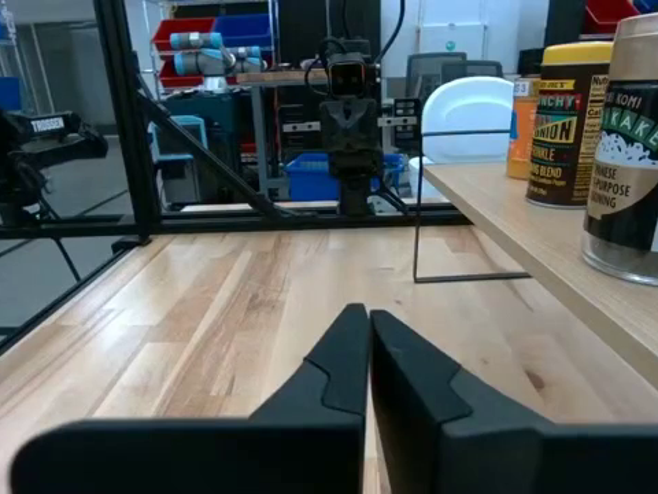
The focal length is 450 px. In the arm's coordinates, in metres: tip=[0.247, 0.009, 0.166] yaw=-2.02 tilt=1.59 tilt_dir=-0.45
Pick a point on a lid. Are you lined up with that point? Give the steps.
Lid: pixel (591, 52)
Going straight down, the gripper lands: below the image
Gap right in the image ≈ 0.160 m
Gap up in the image ≈ 0.206 m
Image right, in the arm's axes = (cos(yaw), sin(yaw)) = (cos(-2.02), sin(-2.02)) = (-0.434, -0.901)
Image up, in the arm's axes = (-sin(yaw), cos(yaw)) = (0.901, -0.434)
Move = gap right × image right + gap up × image up = 0.160 × (-0.434, -0.901) + 0.206 × (0.901, -0.434) = (0.116, -0.234) m
New position = tip + move = (0.247, 0.009) + (0.116, -0.234) = (0.363, -0.225) m
Length of the move = √(0.116² + (-0.234)²) = 0.261 m
Lined up (within 0.02 m)? 0.261 ≥ 0.02, so no
